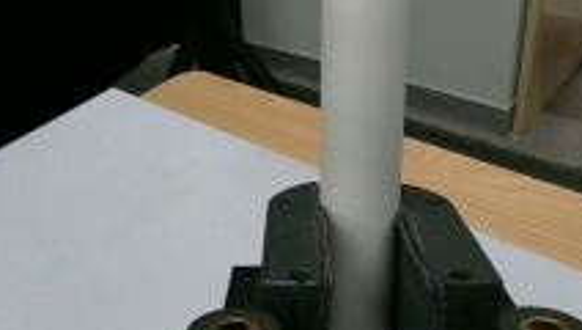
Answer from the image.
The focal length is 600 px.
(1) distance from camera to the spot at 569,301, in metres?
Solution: about 0.322 metres
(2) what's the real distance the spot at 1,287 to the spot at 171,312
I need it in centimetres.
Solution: about 12.2 centimetres
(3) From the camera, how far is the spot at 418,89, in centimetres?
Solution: about 162.2 centimetres
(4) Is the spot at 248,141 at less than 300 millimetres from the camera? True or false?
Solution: false
